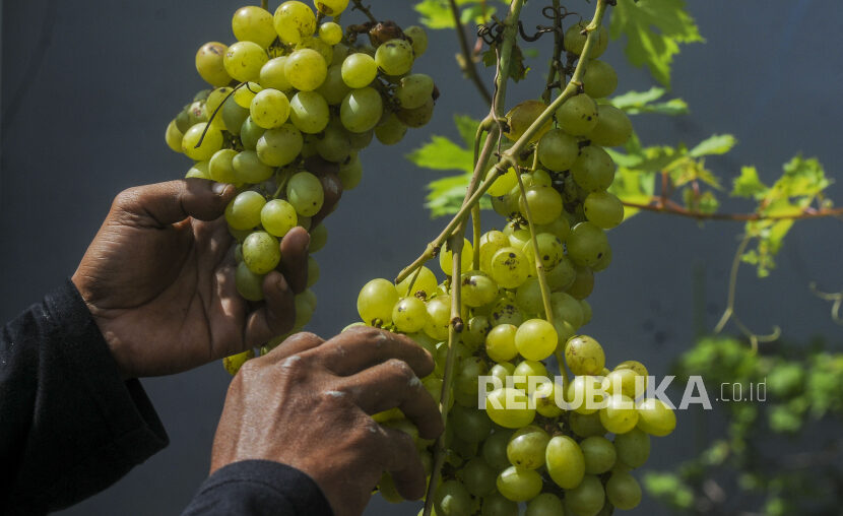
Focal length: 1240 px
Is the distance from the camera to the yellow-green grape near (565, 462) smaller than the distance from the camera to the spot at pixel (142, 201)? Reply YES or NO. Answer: YES
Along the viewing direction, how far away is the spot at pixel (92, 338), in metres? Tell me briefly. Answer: The distance between the lens and the spot at pixel (92, 338) is 0.731 metres.
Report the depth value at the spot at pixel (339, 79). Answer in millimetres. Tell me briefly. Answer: Along the camera's viewing axis, the spot at pixel (339, 79) is 641 millimetres out.
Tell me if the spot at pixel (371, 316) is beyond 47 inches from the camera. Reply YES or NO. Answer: NO
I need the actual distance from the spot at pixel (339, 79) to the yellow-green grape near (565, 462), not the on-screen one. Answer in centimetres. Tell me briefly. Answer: distance from the spot at pixel (339, 79) to the yellow-green grape near (565, 462) is roughly 22.6 centimetres
